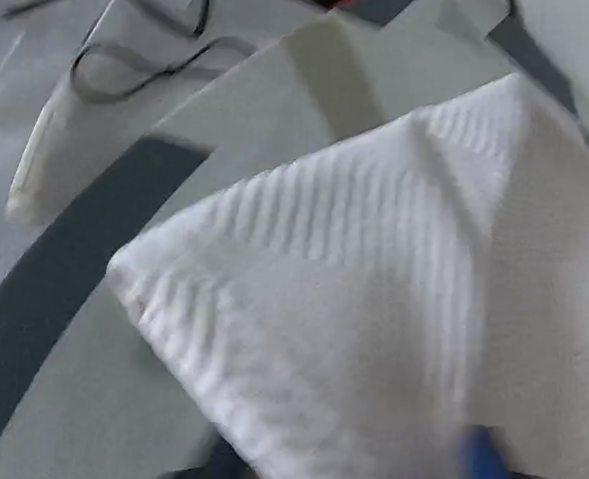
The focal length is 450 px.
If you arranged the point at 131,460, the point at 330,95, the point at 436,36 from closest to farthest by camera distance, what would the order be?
the point at 131,460
the point at 330,95
the point at 436,36

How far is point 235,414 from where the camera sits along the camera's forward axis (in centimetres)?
10.4

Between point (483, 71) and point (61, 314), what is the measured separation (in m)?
0.30

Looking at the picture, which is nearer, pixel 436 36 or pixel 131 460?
pixel 131 460

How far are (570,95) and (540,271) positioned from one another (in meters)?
0.24

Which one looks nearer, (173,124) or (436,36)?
(173,124)

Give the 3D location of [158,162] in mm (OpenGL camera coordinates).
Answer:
(-52, 30, -167)

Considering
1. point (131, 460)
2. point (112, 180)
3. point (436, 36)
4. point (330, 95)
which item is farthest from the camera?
point (436, 36)

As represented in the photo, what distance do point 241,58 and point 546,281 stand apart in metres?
0.19

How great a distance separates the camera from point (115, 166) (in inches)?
6.30

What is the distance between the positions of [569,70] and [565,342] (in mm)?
303

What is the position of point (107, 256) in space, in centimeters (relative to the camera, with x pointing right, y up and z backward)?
(-6.3, -0.4, -14.5)

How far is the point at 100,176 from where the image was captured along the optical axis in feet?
0.51

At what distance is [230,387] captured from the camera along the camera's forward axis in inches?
4.19

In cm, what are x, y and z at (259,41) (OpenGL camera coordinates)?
(-2.0, 10.1, -21.6)

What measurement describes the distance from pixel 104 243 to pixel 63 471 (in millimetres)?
76

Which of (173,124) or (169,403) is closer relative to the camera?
(169,403)

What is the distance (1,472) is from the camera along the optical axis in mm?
106

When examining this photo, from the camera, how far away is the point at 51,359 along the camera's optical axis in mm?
126

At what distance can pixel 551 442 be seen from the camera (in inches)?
6.47

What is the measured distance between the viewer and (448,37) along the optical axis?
29.3 cm

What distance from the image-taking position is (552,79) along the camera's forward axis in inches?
13.37

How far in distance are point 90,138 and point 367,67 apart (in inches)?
6.00
